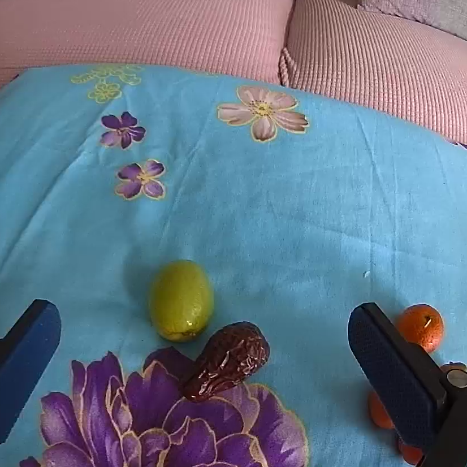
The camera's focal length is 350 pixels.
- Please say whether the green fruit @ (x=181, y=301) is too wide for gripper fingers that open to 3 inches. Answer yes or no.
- No.
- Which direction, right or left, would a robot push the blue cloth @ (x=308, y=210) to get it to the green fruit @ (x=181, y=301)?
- Left.
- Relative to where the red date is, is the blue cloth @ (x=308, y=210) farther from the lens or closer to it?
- Farther.
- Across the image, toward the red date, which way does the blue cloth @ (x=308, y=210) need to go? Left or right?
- Left.
